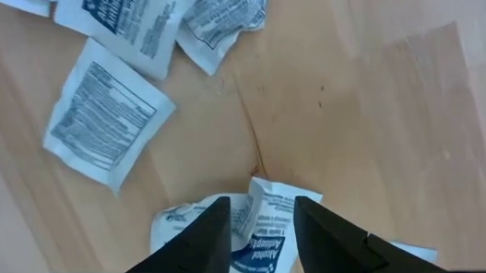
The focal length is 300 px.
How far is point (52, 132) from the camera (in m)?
0.127
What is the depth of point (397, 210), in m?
0.129
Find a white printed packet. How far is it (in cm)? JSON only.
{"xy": [112, 111], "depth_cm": 12.4}
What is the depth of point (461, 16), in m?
0.114
